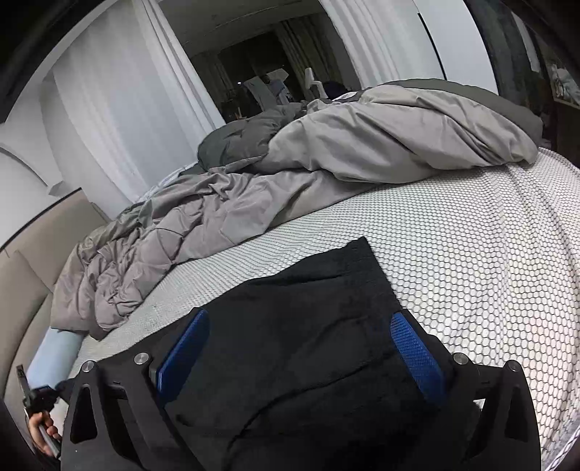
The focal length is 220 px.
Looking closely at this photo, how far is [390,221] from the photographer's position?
1.127 feet

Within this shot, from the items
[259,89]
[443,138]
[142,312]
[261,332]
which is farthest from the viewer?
[259,89]

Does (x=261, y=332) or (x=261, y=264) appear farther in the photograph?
(x=261, y=264)

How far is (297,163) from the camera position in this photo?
497 millimetres

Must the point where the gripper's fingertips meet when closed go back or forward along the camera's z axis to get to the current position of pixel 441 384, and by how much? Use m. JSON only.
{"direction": "back", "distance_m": 0.074}

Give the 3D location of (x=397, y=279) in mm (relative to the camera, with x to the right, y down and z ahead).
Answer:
(119, 37, 252)

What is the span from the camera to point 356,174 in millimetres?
425

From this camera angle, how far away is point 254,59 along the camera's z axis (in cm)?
277.9

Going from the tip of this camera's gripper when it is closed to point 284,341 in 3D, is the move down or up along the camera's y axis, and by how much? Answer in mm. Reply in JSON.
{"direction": "down", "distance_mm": 61}

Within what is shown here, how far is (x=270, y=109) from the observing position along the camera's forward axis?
2.265 feet

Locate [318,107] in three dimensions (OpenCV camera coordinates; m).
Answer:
(0.067, -0.518, 0.698)

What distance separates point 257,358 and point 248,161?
0.49 metres

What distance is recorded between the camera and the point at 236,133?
0.63 metres

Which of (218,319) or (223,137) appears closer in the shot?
(218,319)

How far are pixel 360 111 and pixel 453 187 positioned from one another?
0.23 metres

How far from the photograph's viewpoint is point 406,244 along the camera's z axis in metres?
0.29

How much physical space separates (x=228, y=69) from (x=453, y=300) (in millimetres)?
4016

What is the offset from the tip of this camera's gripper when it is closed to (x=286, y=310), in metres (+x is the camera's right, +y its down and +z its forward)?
(-0.017, 0.035, 0.125)

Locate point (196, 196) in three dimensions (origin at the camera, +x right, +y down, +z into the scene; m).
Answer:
(-0.314, -0.161, 0.613)

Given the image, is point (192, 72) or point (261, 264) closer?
point (261, 264)

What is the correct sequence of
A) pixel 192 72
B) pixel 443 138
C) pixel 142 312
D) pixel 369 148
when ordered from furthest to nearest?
pixel 192 72, pixel 142 312, pixel 369 148, pixel 443 138

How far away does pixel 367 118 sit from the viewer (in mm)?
358

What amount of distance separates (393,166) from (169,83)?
5.384 ft

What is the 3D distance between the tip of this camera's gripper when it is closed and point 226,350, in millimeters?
184

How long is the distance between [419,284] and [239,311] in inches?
9.43

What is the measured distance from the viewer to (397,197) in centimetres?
38.7

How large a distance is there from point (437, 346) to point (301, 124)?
1.631 ft
